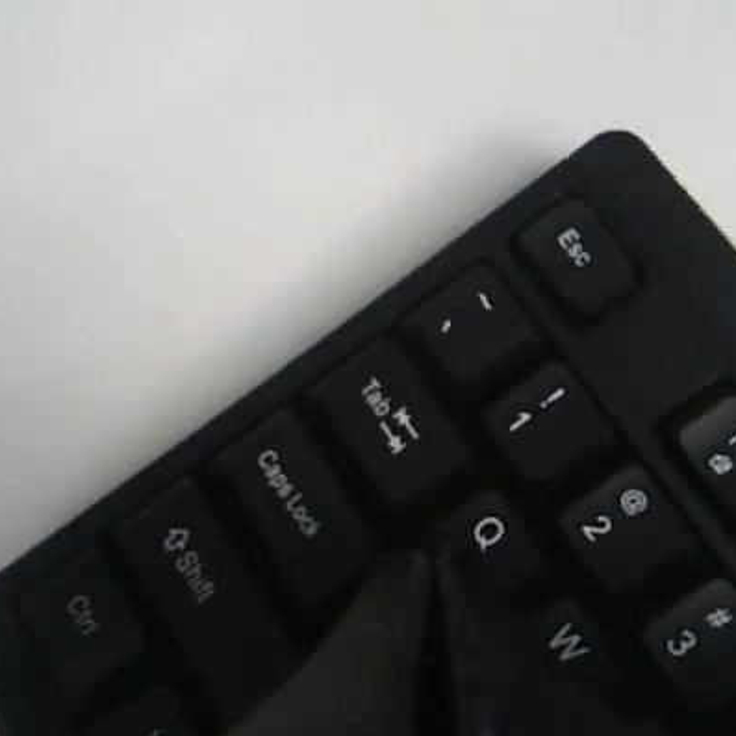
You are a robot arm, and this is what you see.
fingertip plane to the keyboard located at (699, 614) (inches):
0.3
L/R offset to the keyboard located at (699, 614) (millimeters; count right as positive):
+37
